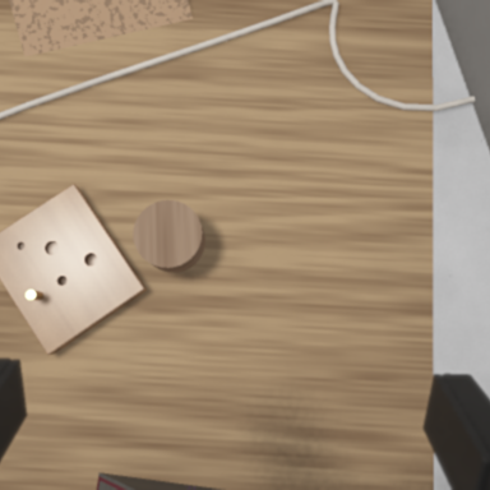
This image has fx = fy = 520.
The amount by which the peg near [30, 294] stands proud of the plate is 0.5 in.
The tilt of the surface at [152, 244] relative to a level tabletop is 0°.
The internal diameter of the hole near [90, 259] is 0.3 in.
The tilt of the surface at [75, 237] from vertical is 90°.
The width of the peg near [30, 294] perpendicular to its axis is 0.2 in.
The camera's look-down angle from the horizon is 81°.
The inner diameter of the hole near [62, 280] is 0.2 in.
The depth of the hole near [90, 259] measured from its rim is 0.3 in.
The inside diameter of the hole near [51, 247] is 0.3 in.
